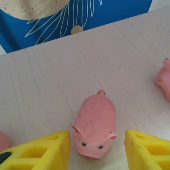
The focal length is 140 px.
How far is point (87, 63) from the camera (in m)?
0.156
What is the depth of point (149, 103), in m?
0.134
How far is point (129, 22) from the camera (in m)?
0.198
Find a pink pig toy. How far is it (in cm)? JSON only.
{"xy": [95, 120], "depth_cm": 9.8}
